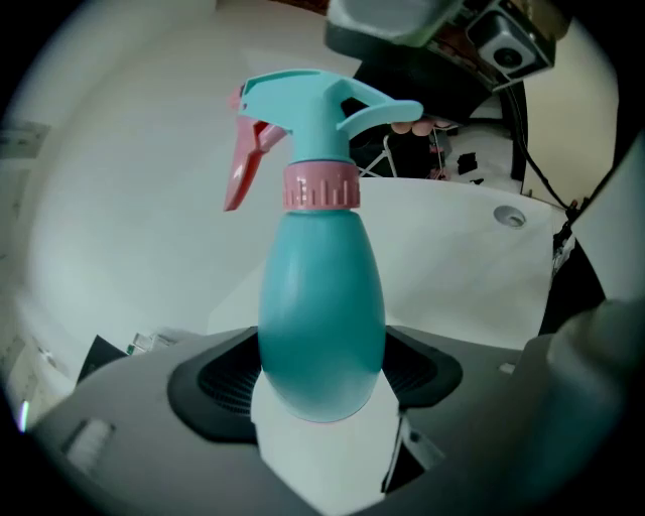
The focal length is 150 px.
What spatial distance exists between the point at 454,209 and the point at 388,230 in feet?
0.470

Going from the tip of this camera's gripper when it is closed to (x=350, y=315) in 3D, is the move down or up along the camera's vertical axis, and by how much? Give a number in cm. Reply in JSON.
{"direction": "up", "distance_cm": 3.0}

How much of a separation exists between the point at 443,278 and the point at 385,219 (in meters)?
0.186

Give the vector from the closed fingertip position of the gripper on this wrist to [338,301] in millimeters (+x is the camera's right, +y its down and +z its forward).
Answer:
(-2, -36, -53)

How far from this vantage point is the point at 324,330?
0.185 ft

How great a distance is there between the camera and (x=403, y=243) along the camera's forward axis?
25.7 centimetres

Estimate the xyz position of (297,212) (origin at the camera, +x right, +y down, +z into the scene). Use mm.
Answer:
(-10, -18, 60)

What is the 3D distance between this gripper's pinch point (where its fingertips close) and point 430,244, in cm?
22.1

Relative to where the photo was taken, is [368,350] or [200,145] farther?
[200,145]

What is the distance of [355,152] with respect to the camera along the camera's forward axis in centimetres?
96.2

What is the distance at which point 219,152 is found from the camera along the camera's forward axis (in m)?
0.678

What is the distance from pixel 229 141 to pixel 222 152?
79 millimetres

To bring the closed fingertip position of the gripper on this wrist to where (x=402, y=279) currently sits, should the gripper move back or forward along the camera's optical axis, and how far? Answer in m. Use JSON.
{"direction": "forward", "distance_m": 0.106}

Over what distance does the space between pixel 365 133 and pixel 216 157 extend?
47.44 inches

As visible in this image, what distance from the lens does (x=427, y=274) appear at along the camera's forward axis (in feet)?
0.653

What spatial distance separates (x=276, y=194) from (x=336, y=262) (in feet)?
3.229

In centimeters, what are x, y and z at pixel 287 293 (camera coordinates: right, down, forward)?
(-1.4, 1.5, 5.9)

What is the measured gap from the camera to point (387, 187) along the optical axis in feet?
1.339

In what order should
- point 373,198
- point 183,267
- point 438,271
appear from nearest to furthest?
point 438,271
point 373,198
point 183,267

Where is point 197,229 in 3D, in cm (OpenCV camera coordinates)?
(-75.1, -15.8, 74.7)

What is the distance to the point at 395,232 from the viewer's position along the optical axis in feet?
0.931

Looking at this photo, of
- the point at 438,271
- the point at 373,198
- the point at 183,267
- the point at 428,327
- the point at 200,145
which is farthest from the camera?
the point at 183,267

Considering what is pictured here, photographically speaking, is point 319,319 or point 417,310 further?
point 417,310

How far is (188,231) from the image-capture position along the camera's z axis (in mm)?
726

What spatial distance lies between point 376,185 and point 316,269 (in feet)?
1.593

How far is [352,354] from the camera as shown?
0.188ft

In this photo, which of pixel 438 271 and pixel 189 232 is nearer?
pixel 438 271
